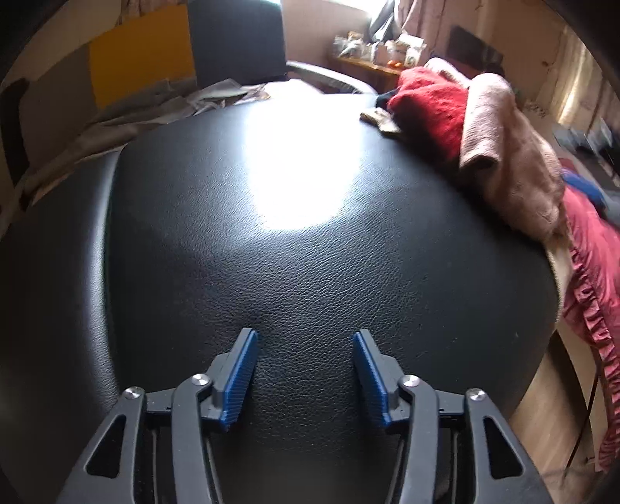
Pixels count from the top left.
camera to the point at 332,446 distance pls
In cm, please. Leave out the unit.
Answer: 11.0
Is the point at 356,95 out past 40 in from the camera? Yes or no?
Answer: No.
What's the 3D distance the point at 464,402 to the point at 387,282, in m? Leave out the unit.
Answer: 0.111
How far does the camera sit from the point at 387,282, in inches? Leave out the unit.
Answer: 6.7
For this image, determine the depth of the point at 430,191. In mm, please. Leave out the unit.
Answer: 235
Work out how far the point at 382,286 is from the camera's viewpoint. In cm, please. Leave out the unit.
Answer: 16.8
